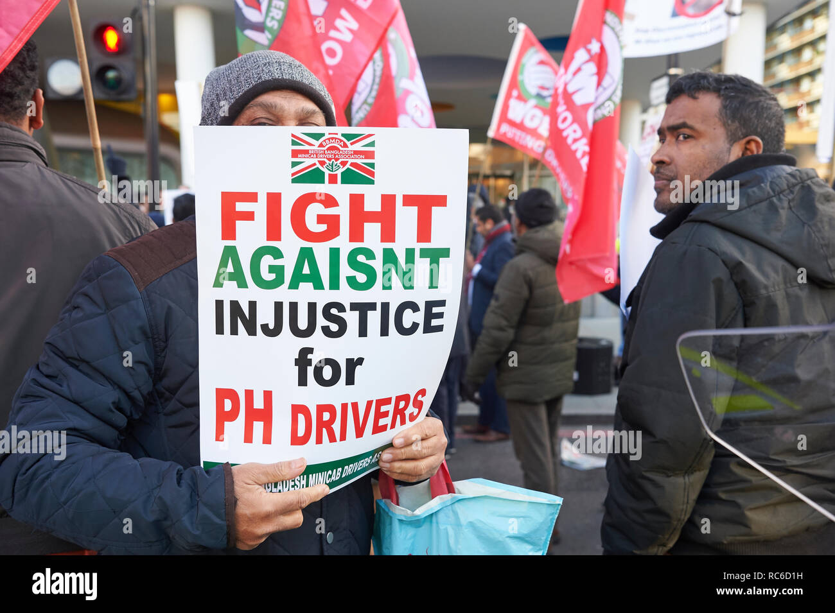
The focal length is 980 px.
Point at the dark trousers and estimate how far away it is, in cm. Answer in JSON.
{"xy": [537, 441], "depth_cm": 449.0}
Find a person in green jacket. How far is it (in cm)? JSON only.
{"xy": [531, 341], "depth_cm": 459.9}
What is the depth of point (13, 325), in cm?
264.6
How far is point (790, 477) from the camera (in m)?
2.624
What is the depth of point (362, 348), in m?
2.358
